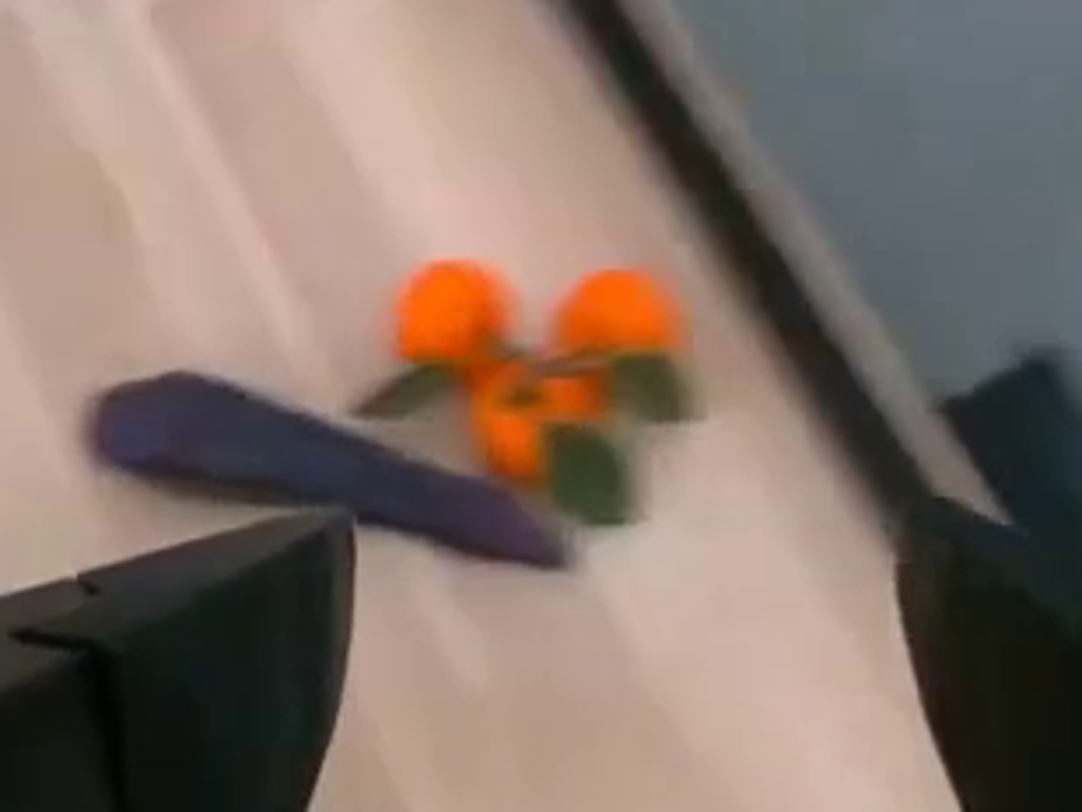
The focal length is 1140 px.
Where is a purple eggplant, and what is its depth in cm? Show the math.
Location: (194, 428)
Endpoints: (97, 407), (533, 511)
Span in the image = √((533 - 97)² + (511 - 407)²) = 448 px
True span ≈ 14.7 cm
Distance = focal length · true span / span in the image = 1140 · 14.7 / 448 = 37.4 cm
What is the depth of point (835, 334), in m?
0.408
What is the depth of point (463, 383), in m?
0.382
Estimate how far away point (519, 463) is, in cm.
37.8
